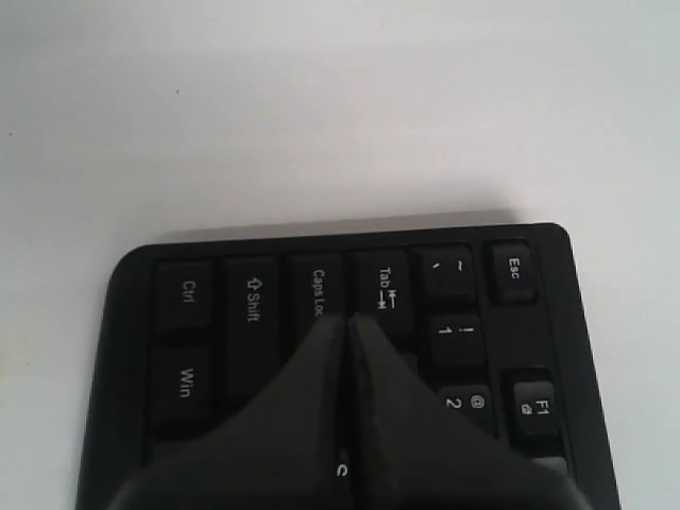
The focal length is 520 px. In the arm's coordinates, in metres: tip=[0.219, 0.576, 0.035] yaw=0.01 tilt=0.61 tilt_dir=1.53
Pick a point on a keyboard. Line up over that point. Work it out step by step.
Keyboard: at (478, 305)
Where the gripper would land: (337, 378)
Gap right in the picture ≈ 0.039 m
Gap up in the picture ≈ 0.021 m
Picture right, in the arm's axes = (cos(yaw), sin(yaw)) = (cos(0.01), sin(0.01)) = (1.000, 0.010)
Picture up, in the arm's axes = (-sin(yaw), cos(yaw)) = (-0.010, 1.000)
Move = gap right × picture right + gap up × picture up = 0.039 × (1.000, 0.010) + 0.021 × (-0.010, 1.000) = (0.039, 0.021) m
Target = tip + move = (0.219, 0.576) + (0.039, 0.021) = (0.258, 0.597) m
Distance to move = √(0.039² + 0.021²) = 0.044 m
Lined up already (within 0.02 m)? 0.044 ≥ 0.02, so no
